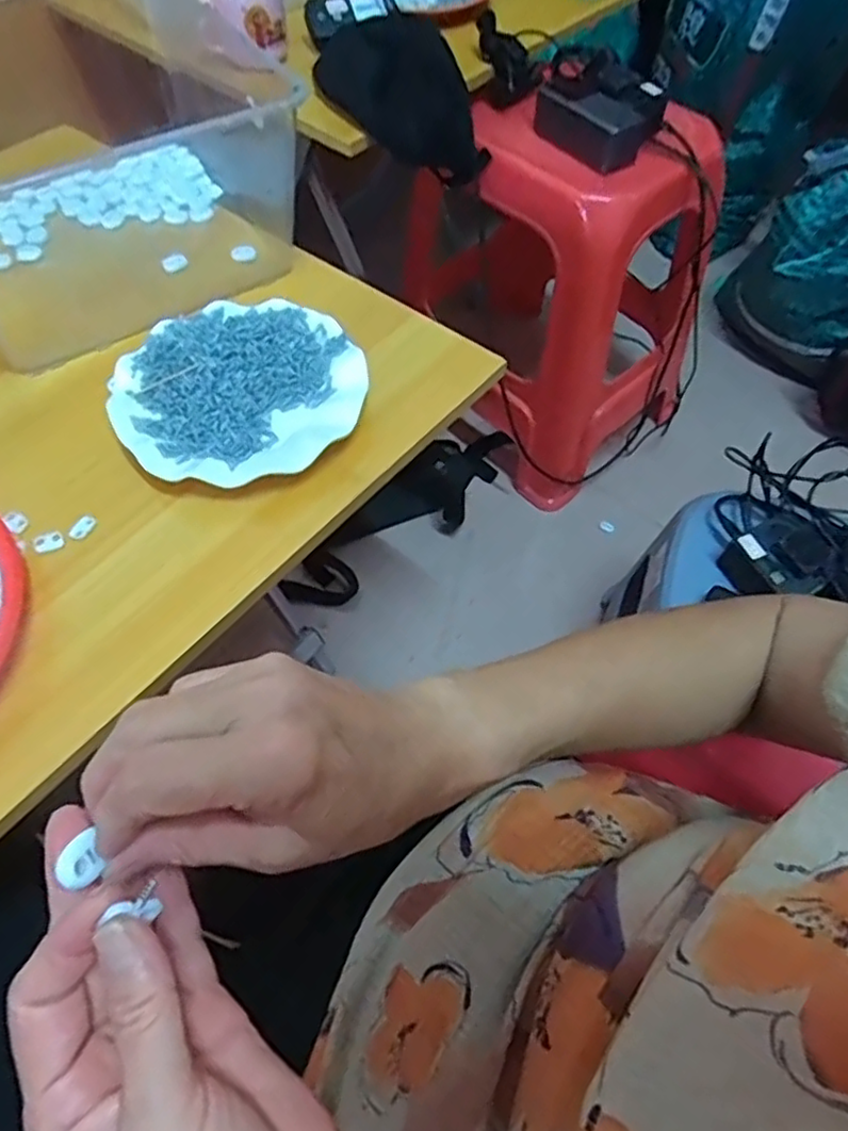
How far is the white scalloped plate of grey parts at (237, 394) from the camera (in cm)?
52.7
